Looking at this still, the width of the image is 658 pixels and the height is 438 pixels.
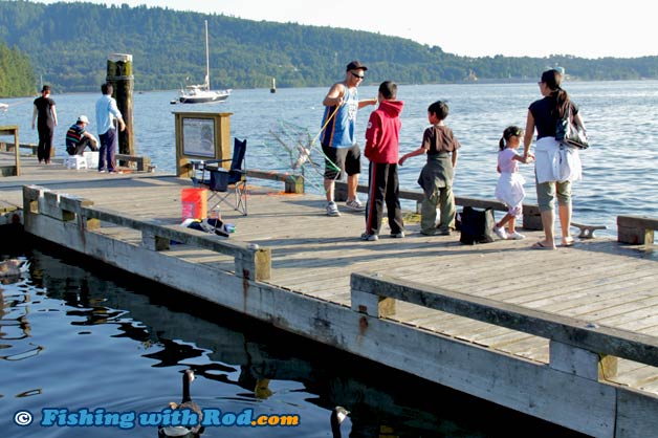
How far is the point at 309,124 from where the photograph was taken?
219ft

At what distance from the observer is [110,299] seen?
11.1 m

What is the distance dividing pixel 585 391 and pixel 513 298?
1903 mm

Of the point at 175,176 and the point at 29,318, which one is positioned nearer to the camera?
the point at 29,318

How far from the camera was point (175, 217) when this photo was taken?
41.0 feet

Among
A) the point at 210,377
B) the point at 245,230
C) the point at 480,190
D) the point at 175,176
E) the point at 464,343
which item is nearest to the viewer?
the point at 464,343

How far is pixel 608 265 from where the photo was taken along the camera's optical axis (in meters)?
9.09

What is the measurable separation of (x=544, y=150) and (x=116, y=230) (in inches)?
228

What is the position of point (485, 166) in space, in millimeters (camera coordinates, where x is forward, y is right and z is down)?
(33375, 5736, -1938)

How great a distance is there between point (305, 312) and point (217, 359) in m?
1.14

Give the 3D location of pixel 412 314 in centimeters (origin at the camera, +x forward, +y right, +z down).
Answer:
(766, 70, 81)

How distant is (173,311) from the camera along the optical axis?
10.3 meters

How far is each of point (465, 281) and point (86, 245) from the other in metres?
5.79

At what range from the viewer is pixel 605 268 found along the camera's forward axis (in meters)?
8.96

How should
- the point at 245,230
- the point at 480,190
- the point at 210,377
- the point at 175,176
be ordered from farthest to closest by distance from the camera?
the point at 480,190 → the point at 175,176 → the point at 245,230 → the point at 210,377

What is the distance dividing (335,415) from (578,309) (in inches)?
93.8

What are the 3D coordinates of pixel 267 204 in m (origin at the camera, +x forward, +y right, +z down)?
(13.67, -0.92, -0.21)

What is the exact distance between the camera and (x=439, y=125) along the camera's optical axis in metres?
10.6

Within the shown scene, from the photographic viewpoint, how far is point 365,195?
16.0 meters

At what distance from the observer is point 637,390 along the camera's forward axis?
5.81 m

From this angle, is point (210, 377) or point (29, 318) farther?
point (29, 318)

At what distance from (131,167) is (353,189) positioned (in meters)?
8.71

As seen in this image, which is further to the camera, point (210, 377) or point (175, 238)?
point (175, 238)
